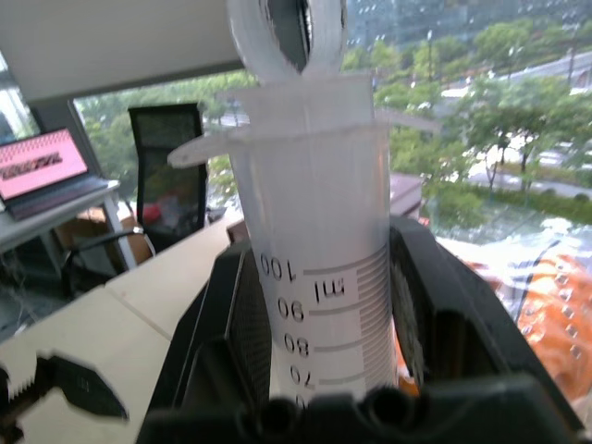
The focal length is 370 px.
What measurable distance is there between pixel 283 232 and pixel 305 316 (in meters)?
0.021

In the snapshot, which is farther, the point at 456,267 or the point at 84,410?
the point at 84,410

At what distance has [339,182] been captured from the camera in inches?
2.83

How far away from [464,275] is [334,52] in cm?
4.9

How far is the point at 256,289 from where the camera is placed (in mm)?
88

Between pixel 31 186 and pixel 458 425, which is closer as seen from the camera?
pixel 458 425

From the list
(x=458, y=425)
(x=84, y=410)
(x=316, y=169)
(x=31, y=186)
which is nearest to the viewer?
(x=458, y=425)

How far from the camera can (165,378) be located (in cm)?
6.2

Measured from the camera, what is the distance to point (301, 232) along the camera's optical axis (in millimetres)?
74

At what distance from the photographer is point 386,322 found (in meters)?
0.089

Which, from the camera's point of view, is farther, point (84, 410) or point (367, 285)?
point (84, 410)

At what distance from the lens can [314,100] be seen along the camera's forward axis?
68 millimetres

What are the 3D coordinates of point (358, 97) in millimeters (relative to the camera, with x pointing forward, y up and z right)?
(69, 24, 13)

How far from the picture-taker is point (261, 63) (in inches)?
2.86

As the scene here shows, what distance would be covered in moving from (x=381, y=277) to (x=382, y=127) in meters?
0.034

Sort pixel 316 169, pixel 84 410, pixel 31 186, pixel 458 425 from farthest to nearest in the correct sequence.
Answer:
pixel 31 186
pixel 84 410
pixel 316 169
pixel 458 425

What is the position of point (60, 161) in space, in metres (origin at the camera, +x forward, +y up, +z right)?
(1.234, 0.205, -0.784)

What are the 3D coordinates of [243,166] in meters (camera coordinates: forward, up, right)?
(0.073, 0.011, -0.010)

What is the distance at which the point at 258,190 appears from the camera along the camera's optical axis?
0.242ft

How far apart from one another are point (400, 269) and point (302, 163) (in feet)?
0.106

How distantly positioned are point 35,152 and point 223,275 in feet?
4.558

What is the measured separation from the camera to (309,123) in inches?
2.69
